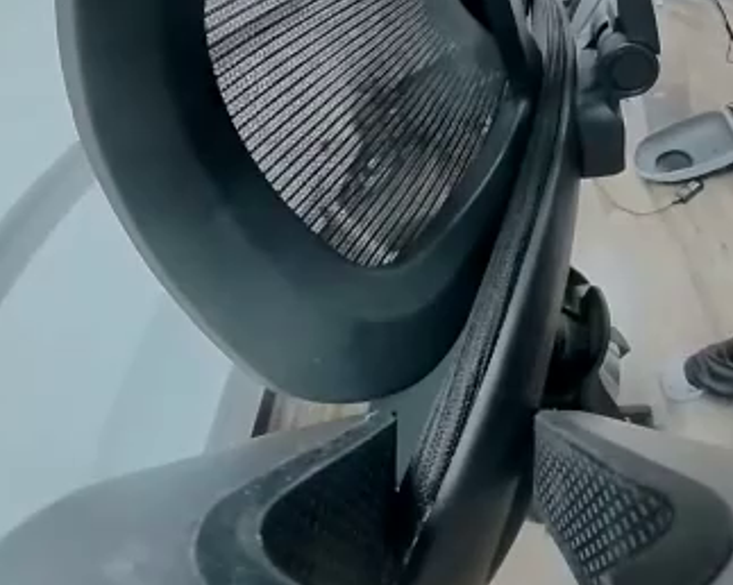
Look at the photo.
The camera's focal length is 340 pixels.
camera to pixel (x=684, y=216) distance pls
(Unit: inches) ~32.6 in
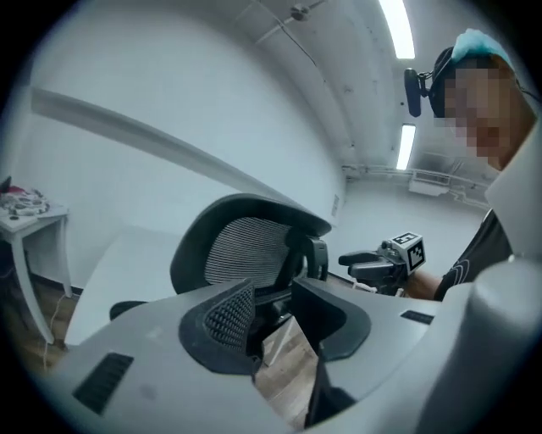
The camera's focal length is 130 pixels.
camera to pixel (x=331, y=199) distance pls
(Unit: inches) ~107.5 in
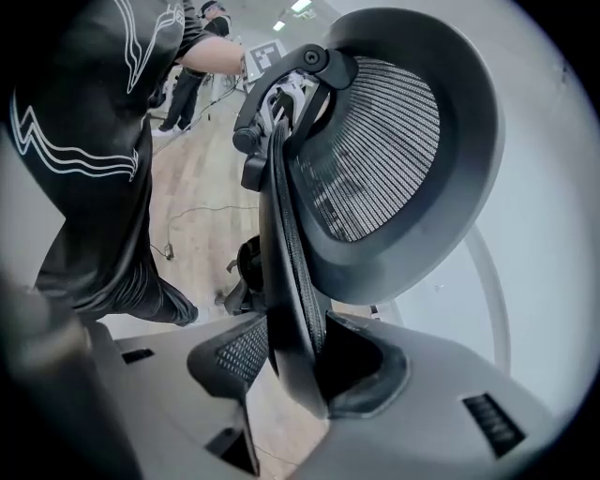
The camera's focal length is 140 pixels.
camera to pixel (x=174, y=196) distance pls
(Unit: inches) ~37.7 in
